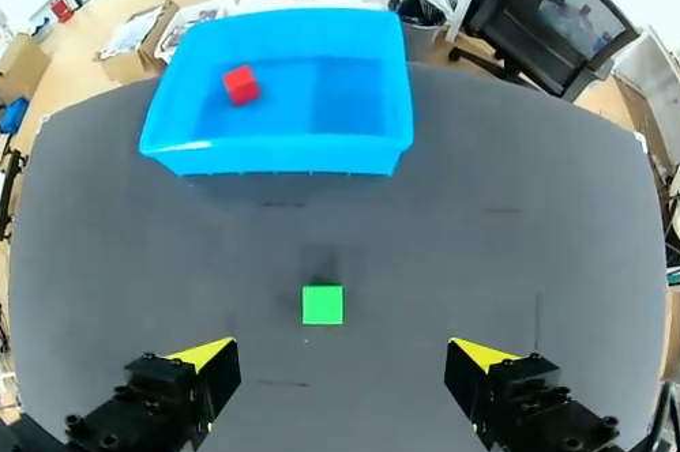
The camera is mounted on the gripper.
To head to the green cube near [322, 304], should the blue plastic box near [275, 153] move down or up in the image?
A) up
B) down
B)
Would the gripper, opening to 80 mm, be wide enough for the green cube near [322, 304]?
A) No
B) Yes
B)
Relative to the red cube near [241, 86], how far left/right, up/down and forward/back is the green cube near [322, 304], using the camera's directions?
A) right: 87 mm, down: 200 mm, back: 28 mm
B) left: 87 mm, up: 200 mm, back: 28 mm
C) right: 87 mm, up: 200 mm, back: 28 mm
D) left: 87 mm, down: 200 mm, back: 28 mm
A)
